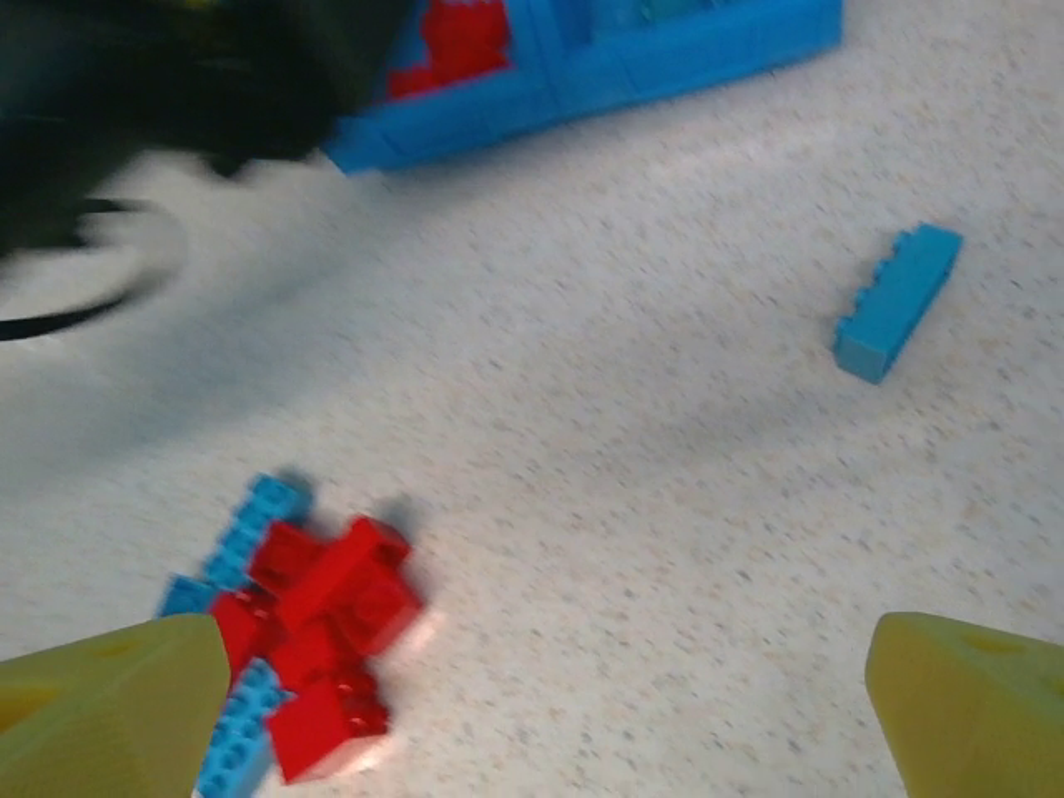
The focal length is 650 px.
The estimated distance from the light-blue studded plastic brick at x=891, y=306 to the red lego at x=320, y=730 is 30.6 cm.
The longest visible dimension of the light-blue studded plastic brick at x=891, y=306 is 7.1 cm.
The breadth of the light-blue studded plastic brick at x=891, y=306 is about 2.3 cm.
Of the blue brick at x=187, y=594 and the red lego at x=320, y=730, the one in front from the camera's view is the red lego.
